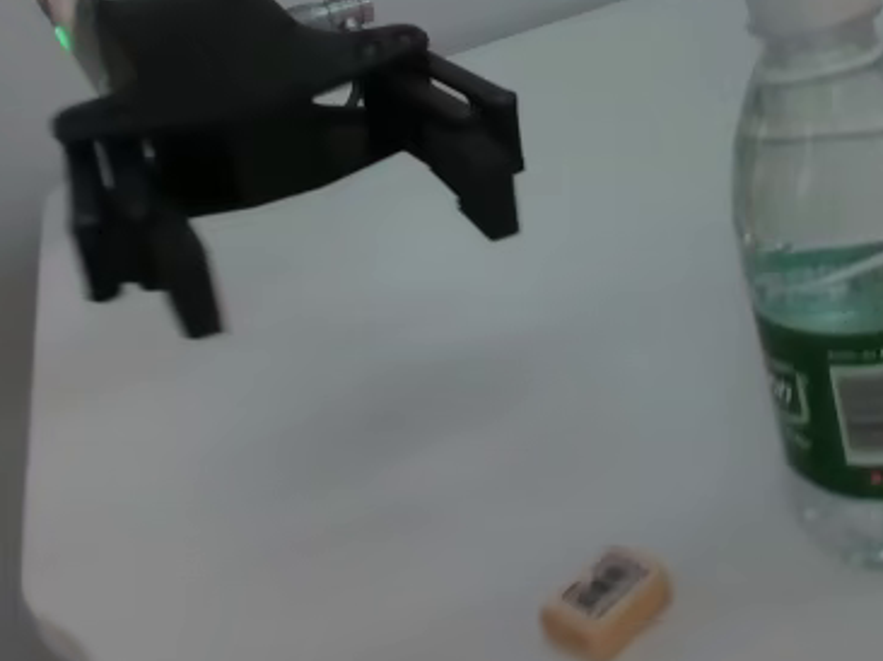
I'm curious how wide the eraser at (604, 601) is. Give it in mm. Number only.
22
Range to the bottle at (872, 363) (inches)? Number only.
14.8
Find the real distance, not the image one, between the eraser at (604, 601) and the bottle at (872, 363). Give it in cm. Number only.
10.1
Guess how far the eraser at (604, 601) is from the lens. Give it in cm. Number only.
40.5
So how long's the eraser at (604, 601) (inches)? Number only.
1.4
